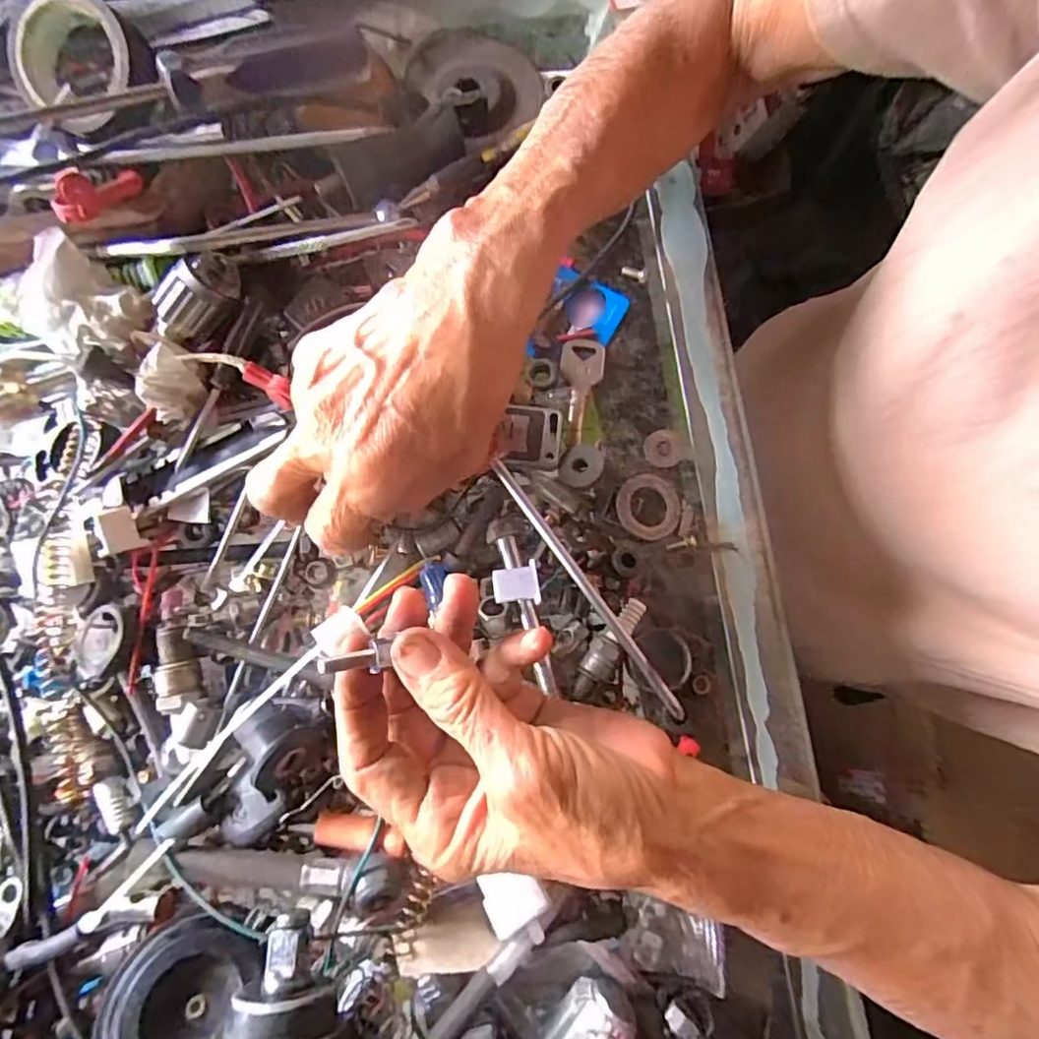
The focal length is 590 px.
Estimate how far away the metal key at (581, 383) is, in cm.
30.5
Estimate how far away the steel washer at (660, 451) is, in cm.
30.3
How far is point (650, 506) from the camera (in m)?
0.292
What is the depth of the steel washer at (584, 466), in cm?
29.3
